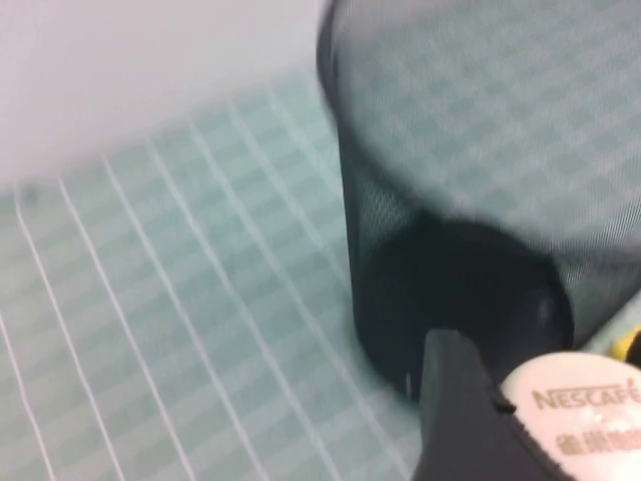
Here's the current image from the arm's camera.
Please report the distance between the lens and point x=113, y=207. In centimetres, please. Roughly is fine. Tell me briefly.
The distance from the camera to point x=113, y=207 is 61 cm.
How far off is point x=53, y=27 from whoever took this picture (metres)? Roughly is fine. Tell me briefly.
In camera coordinates, point x=53, y=27 has a depth of 0.51 m.
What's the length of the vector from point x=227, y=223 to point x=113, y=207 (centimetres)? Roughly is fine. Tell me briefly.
Point x=227, y=223 and point x=113, y=207 sit about 12 cm from each other.
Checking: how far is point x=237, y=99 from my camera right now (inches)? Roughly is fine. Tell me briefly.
Point x=237, y=99 sits 27 in from the camera.
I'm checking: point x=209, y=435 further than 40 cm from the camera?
yep
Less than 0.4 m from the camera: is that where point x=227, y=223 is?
nope
